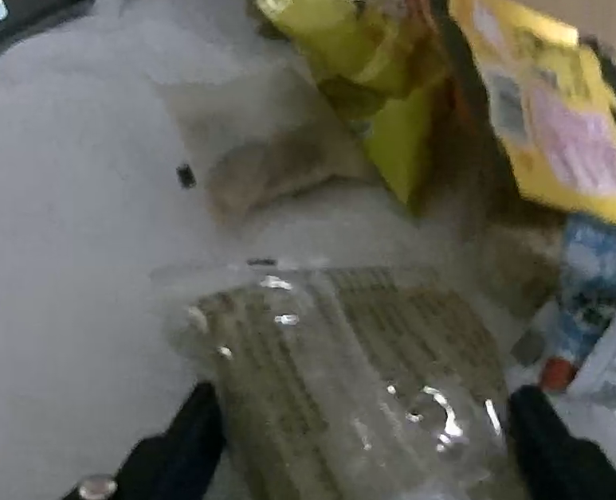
Checking: how far is the crumpled yellow bag @ (369, 50) from the large yellow-and-black bag @ (591, 112)? I get 8.8 centimetres.
Which has more distance from the camera: the large yellow-and-black bag @ (591, 112) or the crumpled yellow bag @ (369, 50)? The crumpled yellow bag is the farther one.
At what distance from the camera does point (577, 302) appear? Roughly 12.6 centimetres from the viewpoint.
